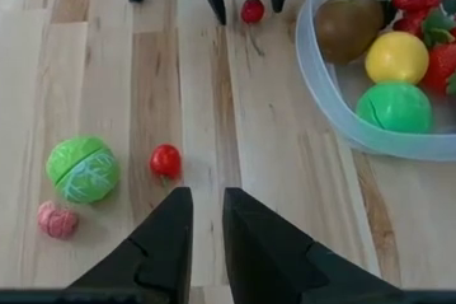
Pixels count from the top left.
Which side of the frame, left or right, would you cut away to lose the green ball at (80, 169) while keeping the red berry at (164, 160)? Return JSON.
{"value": "left"}
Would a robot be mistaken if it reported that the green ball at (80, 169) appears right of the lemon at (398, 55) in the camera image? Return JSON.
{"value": "yes"}
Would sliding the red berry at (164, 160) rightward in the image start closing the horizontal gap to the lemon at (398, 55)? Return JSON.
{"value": "yes"}
